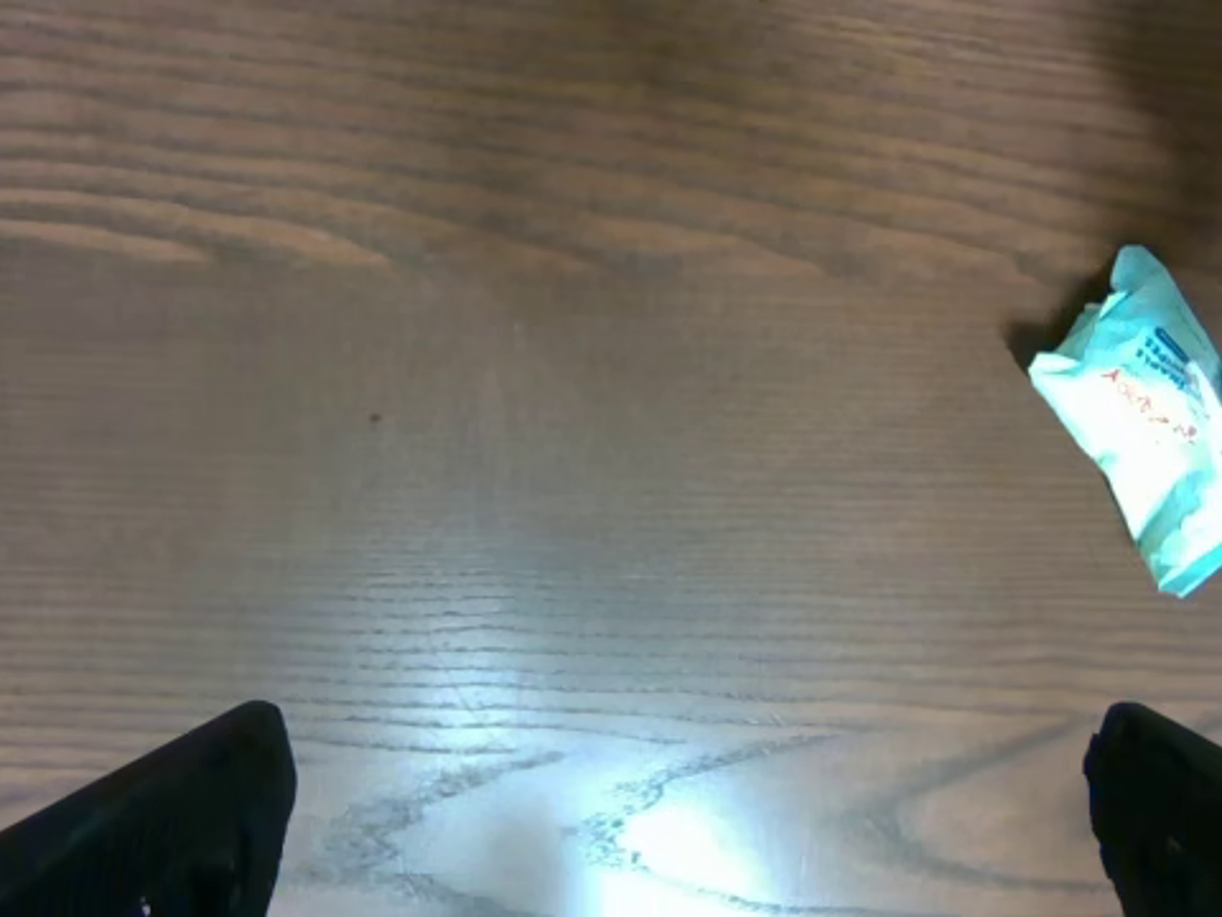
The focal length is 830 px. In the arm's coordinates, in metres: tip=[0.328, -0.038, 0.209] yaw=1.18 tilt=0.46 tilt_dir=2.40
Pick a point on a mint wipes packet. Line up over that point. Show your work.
Mint wipes packet: at (1172, 436)
Going straight down, the gripper lands at: (580, 533)
Offset right in the picture ≈ 0.225 m
Offset up in the picture ≈ 0.040 m
Picture right, in the arm's axes = (cos(yaw), sin(yaw)) = (cos(1.18), sin(1.18)) = (0.381, 0.925)
Picture up, in the arm's axes = (-sin(yaw), cos(yaw)) = (-0.925, 0.381)
Move = offset right × picture right + offset up × picture up = 0.225 × (0.381, 0.925) + 0.040 × (-0.925, 0.381) = (0.049, 0.223) m
New position = tip + move = (0.328, -0.038) + (0.049, 0.223) = (0.377, 0.185) m
Length of the move = √(0.049² + 0.223²) = 0.228 m
Lined up before the move (within 0.02 m)? 0.228 ≥ 0.02, so no
